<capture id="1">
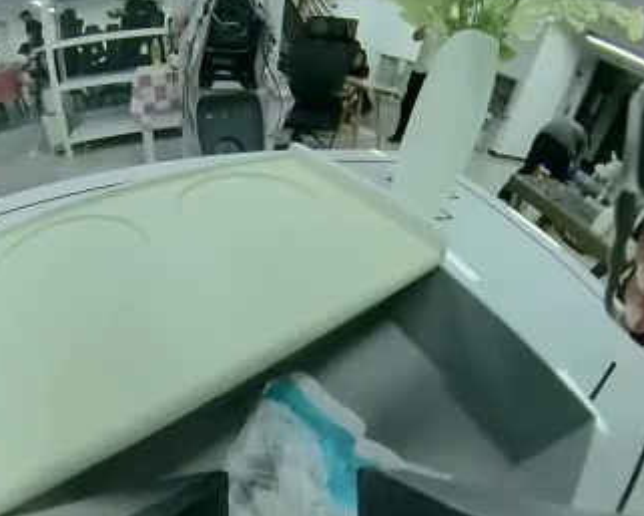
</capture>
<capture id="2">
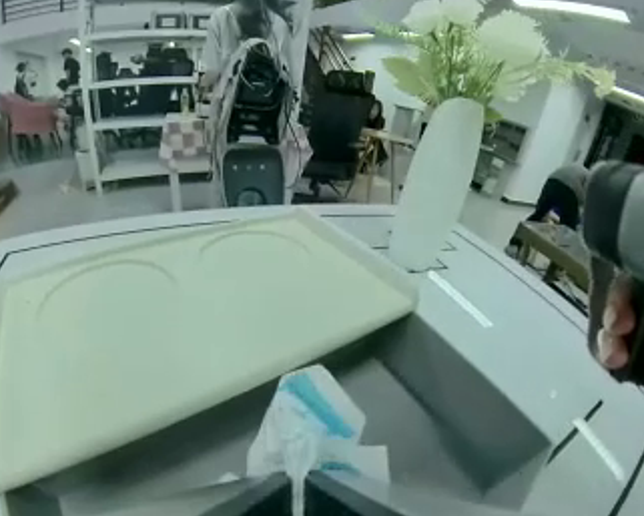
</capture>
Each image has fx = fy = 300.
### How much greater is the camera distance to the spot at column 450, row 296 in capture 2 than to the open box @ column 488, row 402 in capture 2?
Approx. 0.18 metres.

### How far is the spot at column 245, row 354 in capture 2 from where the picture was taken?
Approx. 0.13 metres.

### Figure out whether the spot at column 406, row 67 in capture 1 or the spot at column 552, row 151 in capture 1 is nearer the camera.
The spot at column 552, row 151 in capture 1.

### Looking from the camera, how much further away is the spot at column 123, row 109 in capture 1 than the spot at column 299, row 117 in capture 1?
Approx. 0.63 metres.

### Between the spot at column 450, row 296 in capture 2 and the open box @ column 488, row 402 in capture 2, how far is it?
Approx. 0.19 metres.

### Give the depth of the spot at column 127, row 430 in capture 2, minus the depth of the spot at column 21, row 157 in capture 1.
-2.00 metres.

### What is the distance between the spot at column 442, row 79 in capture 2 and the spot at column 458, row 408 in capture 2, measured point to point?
Approx. 0.31 metres.

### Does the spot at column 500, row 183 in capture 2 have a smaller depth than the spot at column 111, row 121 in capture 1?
No.

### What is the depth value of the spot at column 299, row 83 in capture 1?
Approx. 2.11 metres.

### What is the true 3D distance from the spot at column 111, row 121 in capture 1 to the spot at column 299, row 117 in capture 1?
Approx. 1.86 metres.

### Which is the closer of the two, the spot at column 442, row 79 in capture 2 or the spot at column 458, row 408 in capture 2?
The spot at column 458, row 408 in capture 2.

